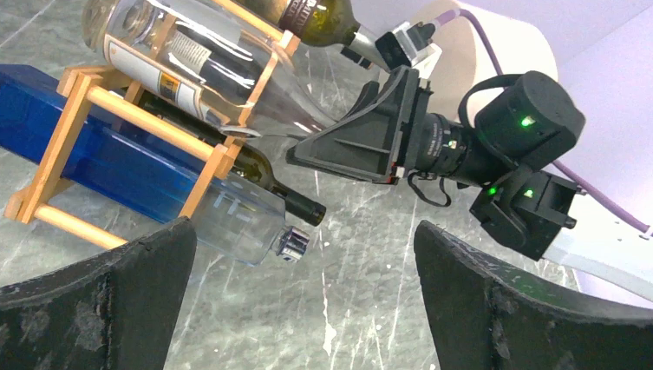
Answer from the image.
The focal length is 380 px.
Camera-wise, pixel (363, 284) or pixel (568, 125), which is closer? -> pixel (568, 125)
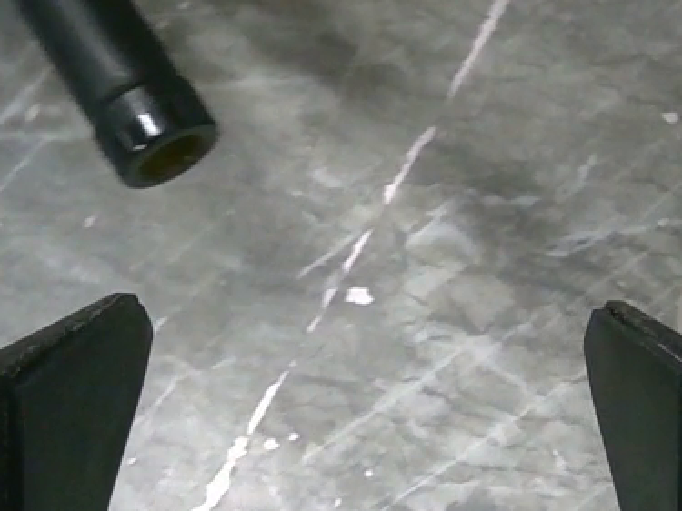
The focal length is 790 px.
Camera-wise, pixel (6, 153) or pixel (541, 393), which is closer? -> pixel (541, 393)
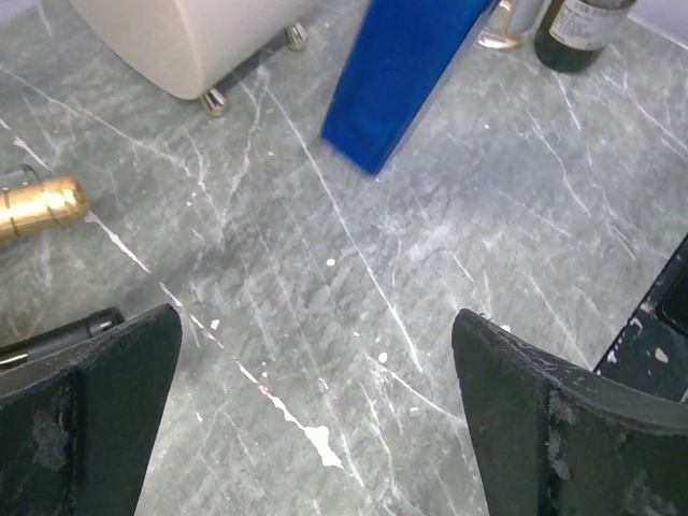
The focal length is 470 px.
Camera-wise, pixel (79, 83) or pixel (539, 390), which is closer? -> pixel (539, 390)
